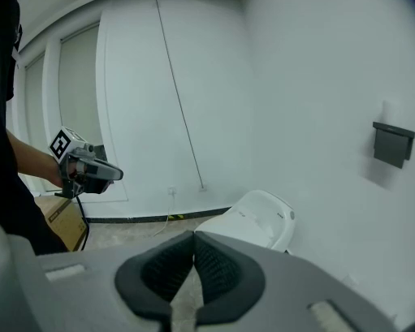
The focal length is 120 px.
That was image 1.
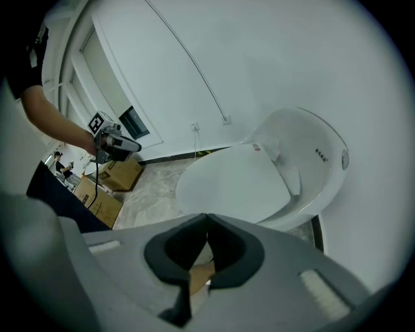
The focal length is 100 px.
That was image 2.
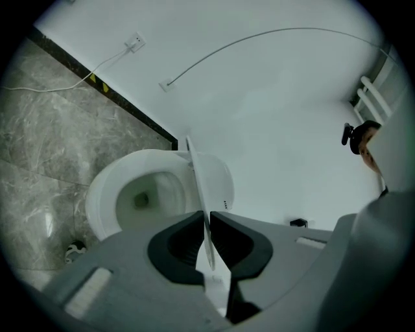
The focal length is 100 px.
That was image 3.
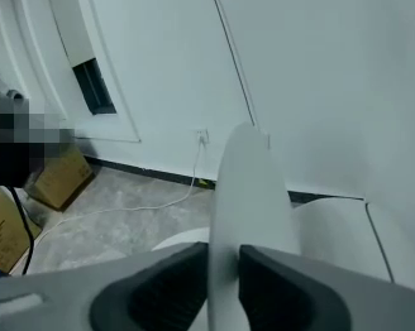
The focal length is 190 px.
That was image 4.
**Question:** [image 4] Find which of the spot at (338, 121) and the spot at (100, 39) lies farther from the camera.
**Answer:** the spot at (100, 39)

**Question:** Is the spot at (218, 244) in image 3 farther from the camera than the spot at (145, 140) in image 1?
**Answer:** no

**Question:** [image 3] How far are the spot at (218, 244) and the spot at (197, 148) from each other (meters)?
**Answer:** about 1.00 metres

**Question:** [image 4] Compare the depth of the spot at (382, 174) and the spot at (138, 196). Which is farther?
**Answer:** the spot at (138, 196)

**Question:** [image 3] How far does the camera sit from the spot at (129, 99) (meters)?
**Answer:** about 0.53 metres

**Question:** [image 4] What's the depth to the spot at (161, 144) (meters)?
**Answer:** about 1.30 metres

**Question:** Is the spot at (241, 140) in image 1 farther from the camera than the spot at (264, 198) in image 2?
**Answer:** yes

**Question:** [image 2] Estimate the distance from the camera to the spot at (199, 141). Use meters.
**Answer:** about 1.16 metres

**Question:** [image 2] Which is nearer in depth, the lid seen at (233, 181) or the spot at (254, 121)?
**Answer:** the lid seen at (233, 181)

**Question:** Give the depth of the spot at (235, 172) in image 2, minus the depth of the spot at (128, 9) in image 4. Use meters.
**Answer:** -0.39 metres

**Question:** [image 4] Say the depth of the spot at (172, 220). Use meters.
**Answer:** about 1.19 metres

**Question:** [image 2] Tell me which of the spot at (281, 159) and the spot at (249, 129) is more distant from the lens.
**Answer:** the spot at (249, 129)

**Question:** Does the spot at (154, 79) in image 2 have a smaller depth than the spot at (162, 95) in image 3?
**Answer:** no

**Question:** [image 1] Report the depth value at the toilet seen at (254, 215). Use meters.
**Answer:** about 0.82 metres

